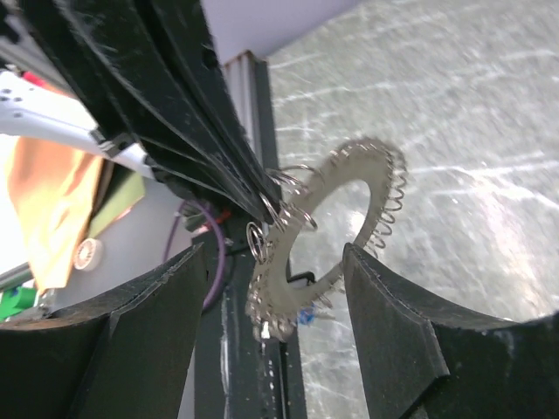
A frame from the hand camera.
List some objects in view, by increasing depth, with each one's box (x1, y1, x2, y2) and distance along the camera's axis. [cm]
- white tape roll: [73, 238, 104, 271], 64.6 cm
- green object: [87, 171, 145, 238], 68.6 cm
- orange cloth: [5, 137, 103, 292], 74.3 cm

